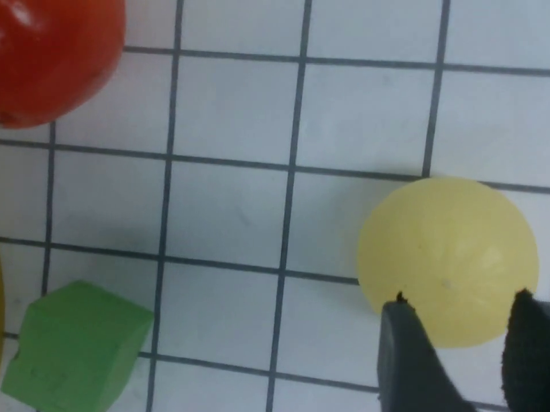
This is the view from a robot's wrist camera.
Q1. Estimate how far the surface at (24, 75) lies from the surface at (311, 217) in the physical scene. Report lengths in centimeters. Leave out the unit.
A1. 10.7

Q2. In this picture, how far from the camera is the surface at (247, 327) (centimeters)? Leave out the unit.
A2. 20.1

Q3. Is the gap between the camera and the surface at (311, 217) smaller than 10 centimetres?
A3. Nope.

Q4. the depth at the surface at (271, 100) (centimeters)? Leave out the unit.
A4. 19.7

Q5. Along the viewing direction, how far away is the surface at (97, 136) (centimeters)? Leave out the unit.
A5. 20.6

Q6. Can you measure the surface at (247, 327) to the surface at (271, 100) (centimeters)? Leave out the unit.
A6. 8.8

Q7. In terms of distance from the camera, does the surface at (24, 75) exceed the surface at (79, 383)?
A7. Nope.

